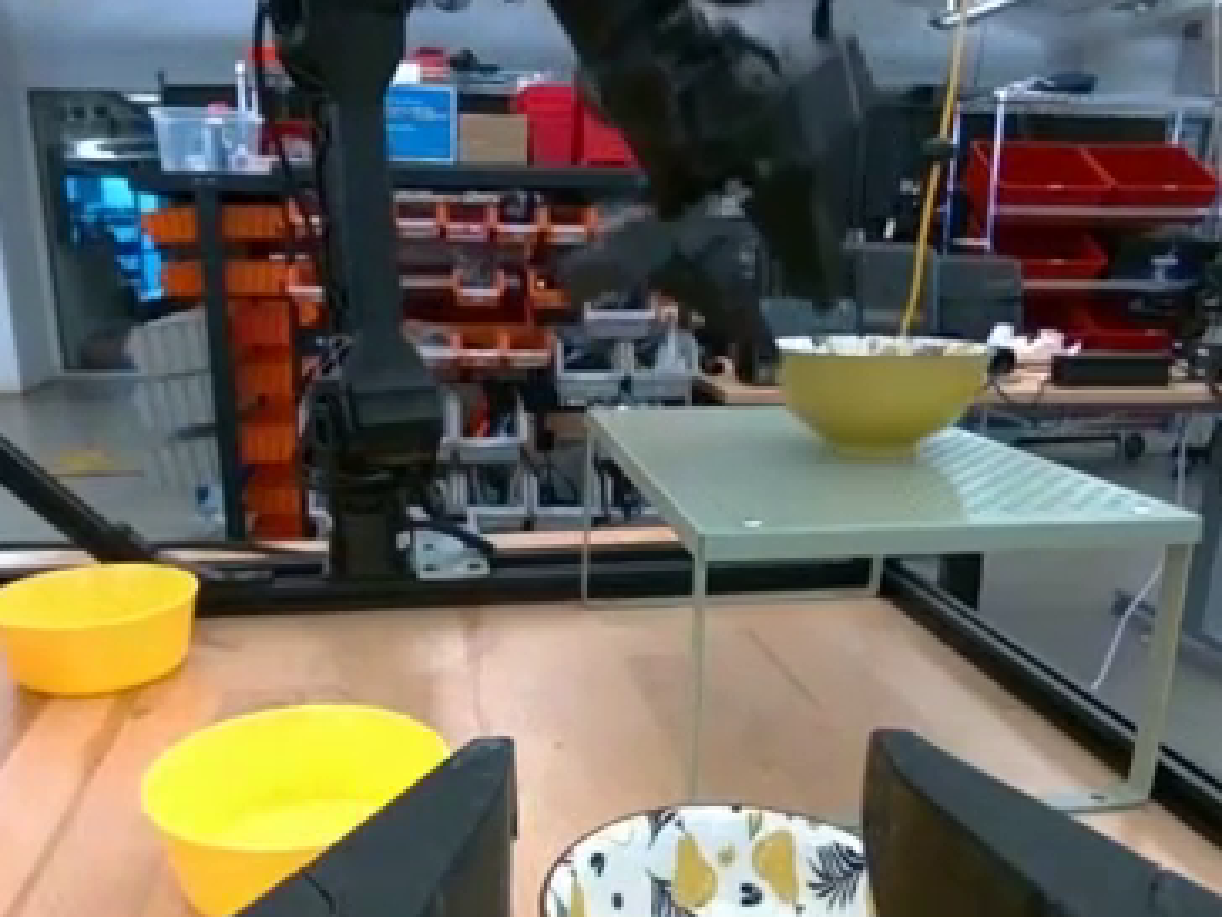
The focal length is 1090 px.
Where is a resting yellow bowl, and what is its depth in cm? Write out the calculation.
Location: (874, 387)
Edge pixels: (783, 396), (975, 396)
Size in pixels = 975 - 783 = 192 px
Physical size: about 10.2 cm
Depth = focal length * physical size / size in pixels = 1090 * 10.2 / 192 = 57.9 cm
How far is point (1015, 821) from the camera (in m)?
0.08
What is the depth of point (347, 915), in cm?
6.7
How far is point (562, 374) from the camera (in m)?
2.31
